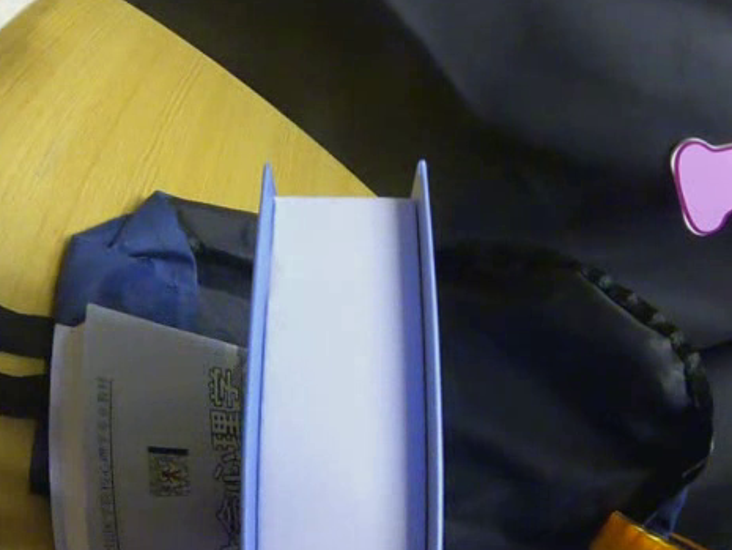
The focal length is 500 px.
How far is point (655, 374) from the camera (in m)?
0.201
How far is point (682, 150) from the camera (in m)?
0.372
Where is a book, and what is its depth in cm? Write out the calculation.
Pixel: (343, 467)
Endpoints: (243, 494), (441, 494)
Span in the image = 441 - 243 = 198 px
Physical span ≈ 4.4 cm
Distance from the camera = focal length × physical span / span in the image = 500 × 4.4 / 198 = 11.1 cm
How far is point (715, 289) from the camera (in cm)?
56.4
